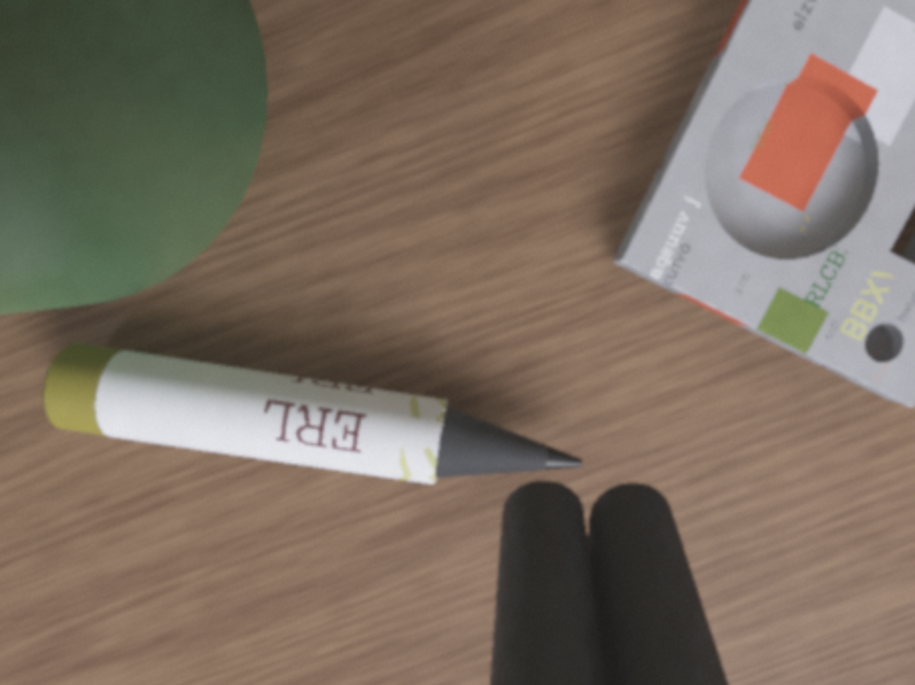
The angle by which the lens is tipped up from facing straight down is 7 degrees.
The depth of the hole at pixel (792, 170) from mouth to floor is 0.6 cm.
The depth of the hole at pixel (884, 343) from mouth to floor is 0.6 cm.
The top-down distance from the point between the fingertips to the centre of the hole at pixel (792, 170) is 7.9 cm.
